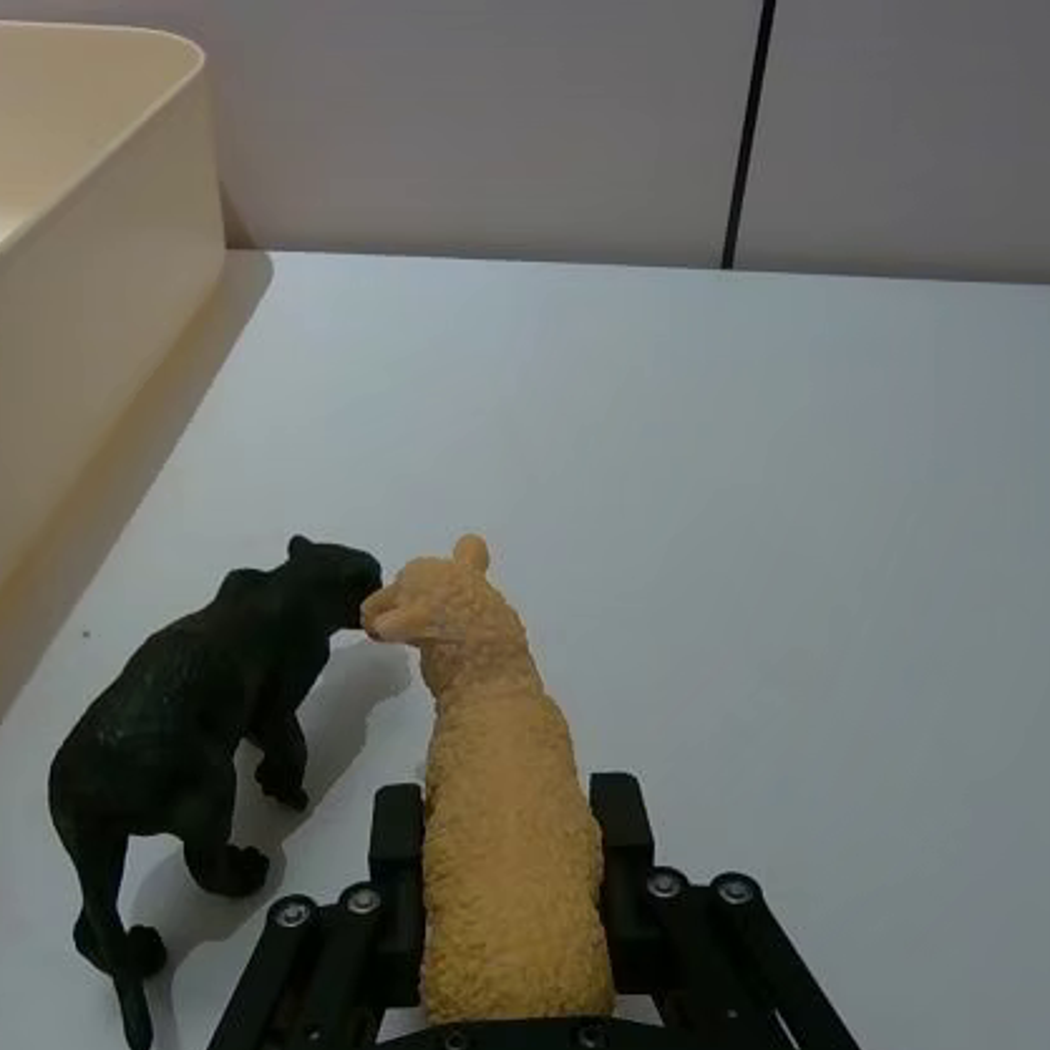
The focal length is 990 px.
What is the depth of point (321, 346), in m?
0.354
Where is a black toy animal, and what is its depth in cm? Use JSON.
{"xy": [142, 766], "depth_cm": 16.1}
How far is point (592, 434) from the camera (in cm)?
31.7
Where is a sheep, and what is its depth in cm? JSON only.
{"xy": [517, 950], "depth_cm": 14.2}
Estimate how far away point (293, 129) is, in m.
0.386
